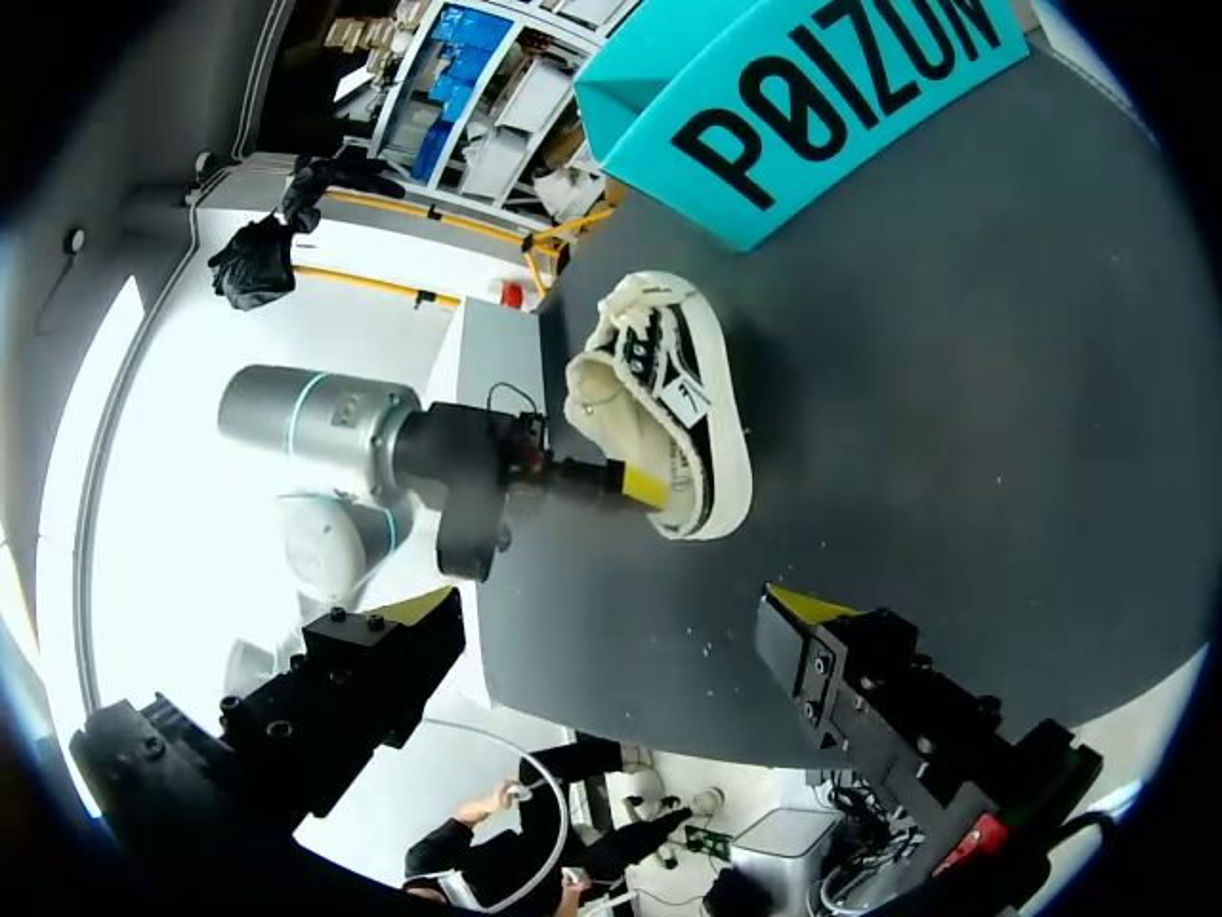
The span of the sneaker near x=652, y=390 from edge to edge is 12.3 centimetres.
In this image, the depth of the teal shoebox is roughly 19.2 centimetres.
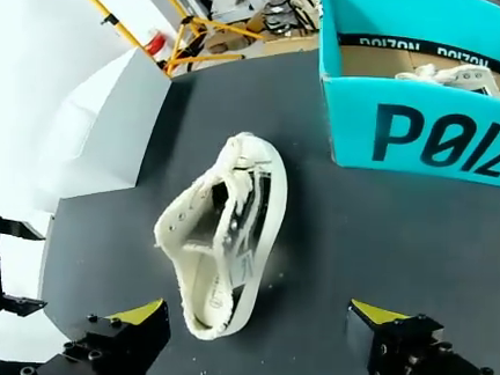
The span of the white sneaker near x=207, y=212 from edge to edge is 13.3 centimetres.
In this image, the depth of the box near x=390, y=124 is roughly 19.3 centimetres.
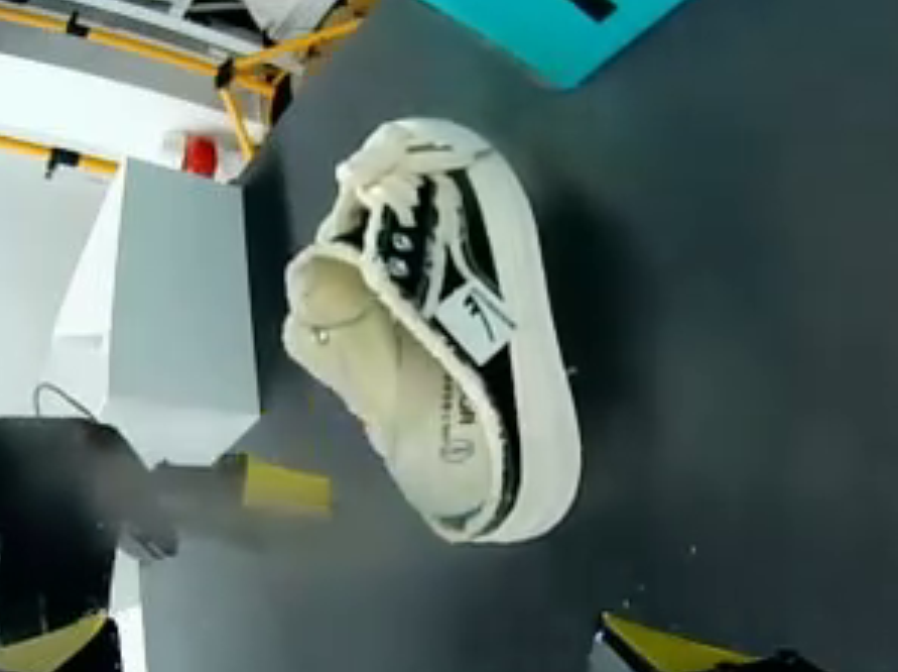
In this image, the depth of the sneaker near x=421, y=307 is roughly 27.8 centimetres.
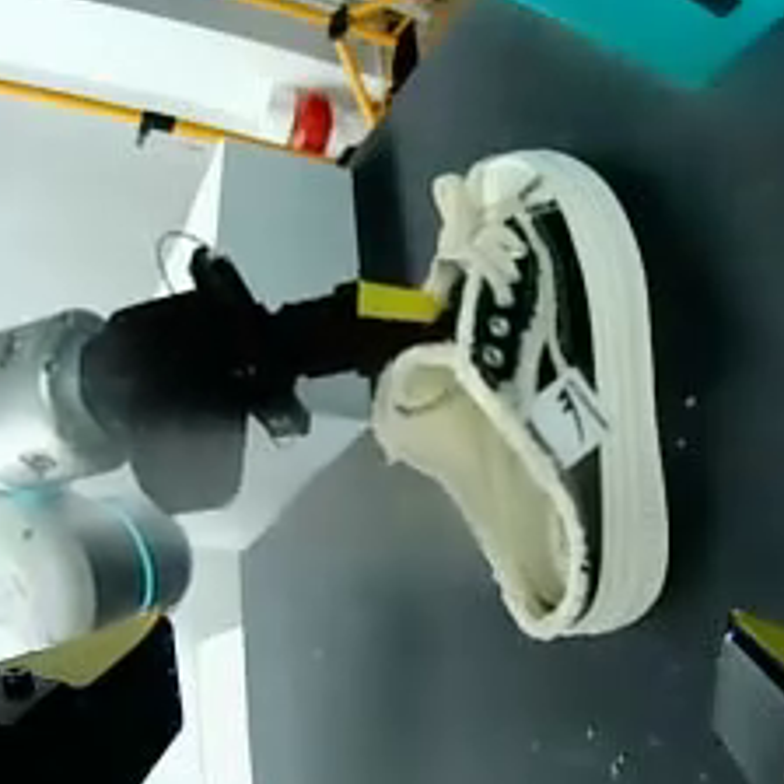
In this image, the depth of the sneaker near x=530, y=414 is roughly 32.1 centimetres.
